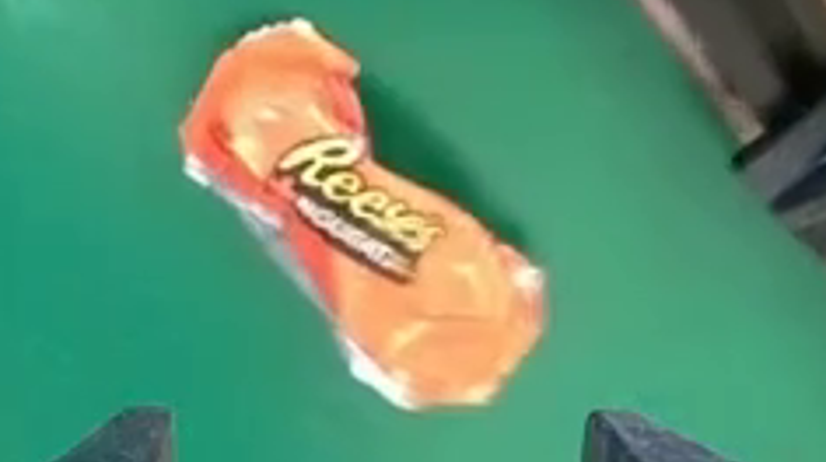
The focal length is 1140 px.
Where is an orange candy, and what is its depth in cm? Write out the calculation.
Position in the image: (362, 267)
Opposite edges: (215, 60), (503, 385)
Size in pixels = √((503 − 215)² + (385 − 60)²) = 434 px
True size ≈ 7.8 cm
Depth = focal length × true size ÷ size in pixels = 1140 × 7.8 ÷ 434 = 20.5 cm
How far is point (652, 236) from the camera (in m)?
0.218
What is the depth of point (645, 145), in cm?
20.9
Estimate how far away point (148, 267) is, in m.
0.225
